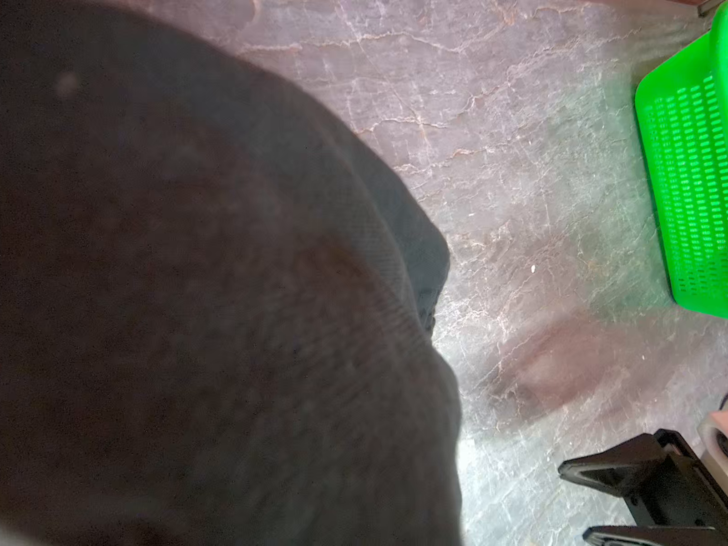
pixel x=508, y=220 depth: 32.0 cm
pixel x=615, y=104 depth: 38.1 cm
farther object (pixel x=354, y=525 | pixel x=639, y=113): pixel x=639, y=113
